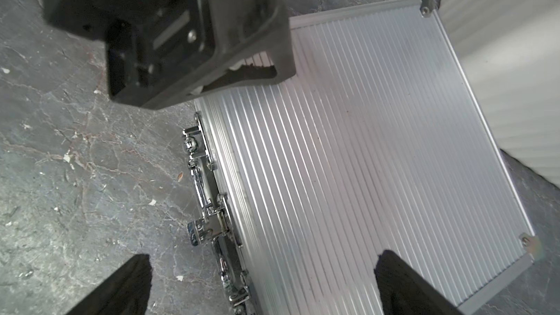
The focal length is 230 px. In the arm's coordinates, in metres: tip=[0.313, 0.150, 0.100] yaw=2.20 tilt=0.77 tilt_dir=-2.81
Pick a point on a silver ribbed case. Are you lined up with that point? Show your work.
Silver ribbed case: pixel (357, 160)
Going straight down, the gripper lands at: (245, 257)
Gap right in the picture ≈ 0.072 m
Gap up in the picture ≈ 0.053 m
Picture right, in the arm's axes = (cos(yaw), sin(yaw)) = (cos(2.20), sin(2.20)) = (-0.589, 0.808)
Picture up, in the arm's axes = (-sin(yaw), cos(yaw)) = (-0.808, -0.589)
Move = gap right × picture right + gap up × picture up = 0.072 × (-0.589, 0.808) + 0.053 × (-0.808, -0.589) = (-0.085, 0.027) m
Target = tip + move = (0.313, 0.150) + (-0.085, 0.027) = (0.228, 0.177) m
Length of the move = √((-0.085)² + 0.027²) = 0.089 m
Lined up (within 0.02 m)? 0.089 ≥ 0.02, so no
